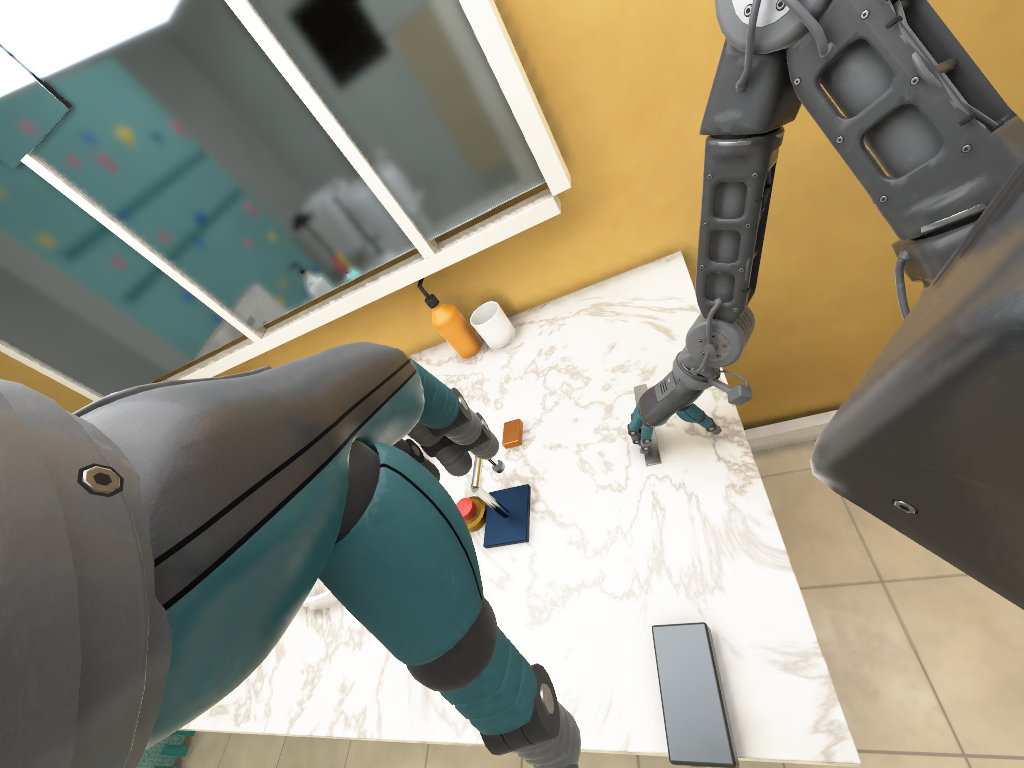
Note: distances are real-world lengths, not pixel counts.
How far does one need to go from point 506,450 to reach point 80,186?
3.513 feet

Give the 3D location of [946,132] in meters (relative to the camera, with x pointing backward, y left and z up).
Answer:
(-0.312, -0.308, 0.178)

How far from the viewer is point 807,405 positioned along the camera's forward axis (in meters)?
1.46

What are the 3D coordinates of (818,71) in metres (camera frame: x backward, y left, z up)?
(-0.352, -0.244, 0.249)

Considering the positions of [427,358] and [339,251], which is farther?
[427,358]

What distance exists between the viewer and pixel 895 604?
1151mm

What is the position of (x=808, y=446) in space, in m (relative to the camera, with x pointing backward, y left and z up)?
(-1.492, -1.003, -0.211)

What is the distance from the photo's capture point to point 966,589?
110.5 centimetres

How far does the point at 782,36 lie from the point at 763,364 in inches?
44.79

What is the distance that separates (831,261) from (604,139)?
0.64 metres

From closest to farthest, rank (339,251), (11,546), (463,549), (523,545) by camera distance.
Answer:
(11,546) → (463,549) → (523,545) → (339,251)

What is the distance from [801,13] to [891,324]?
118.3cm

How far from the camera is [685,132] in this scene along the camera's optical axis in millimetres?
872

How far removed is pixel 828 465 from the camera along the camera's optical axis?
85 millimetres

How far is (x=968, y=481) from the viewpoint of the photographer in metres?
0.06

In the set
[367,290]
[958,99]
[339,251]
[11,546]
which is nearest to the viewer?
[11,546]

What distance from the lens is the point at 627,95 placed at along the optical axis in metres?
0.83

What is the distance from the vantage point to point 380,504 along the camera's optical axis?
3.28 inches

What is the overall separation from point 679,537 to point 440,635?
653 millimetres

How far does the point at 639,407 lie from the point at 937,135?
45.8 cm

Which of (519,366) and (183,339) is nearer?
(519,366)

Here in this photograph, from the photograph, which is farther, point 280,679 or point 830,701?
point 280,679

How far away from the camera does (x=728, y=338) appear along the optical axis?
546mm
